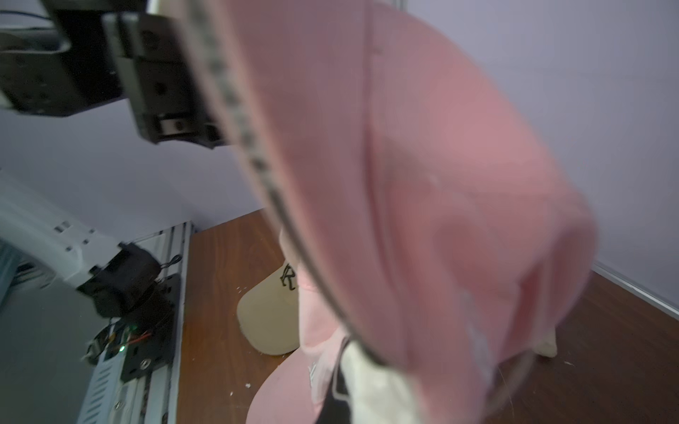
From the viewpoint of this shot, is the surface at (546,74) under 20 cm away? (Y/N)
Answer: N
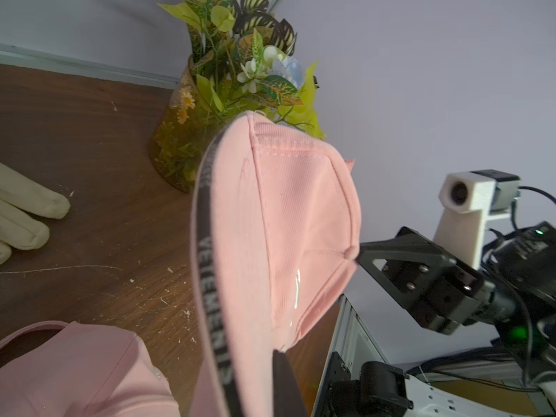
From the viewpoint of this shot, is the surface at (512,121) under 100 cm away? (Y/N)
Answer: Y
